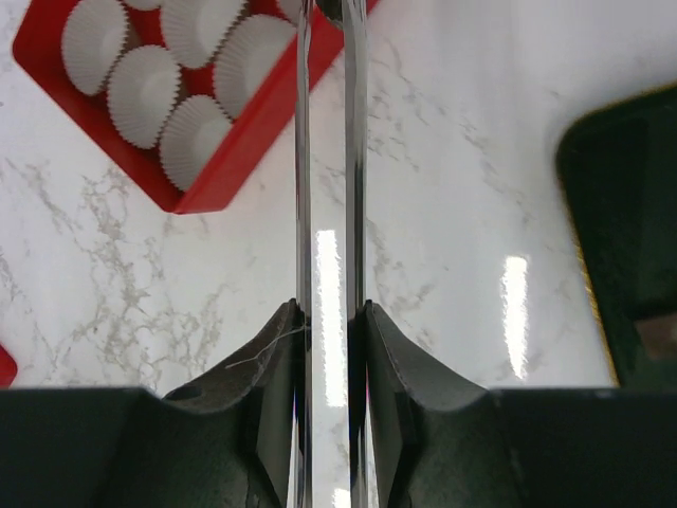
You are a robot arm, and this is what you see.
- Can you tell how far the spot at (339, 200) is from the camera?
(A) 0.71 metres (B) 0.33 metres
- (B) 0.33 metres
- What's the range from the camera to the spot at (618, 119)?
(A) 0.17 metres (B) 0.25 metres
- (B) 0.25 metres
- How much farther off is the spot at (128, 56) than the spot at (676, 168)?
(A) 0.03 metres (B) 0.12 metres (C) 0.05 metres (D) 0.08 metres
- (D) 0.08 metres
- The spot at (630, 358) — depth?
(A) 2.46 metres (B) 0.27 metres (C) 1.18 metres (D) 0.56 metres
- (B) 0.27 metres
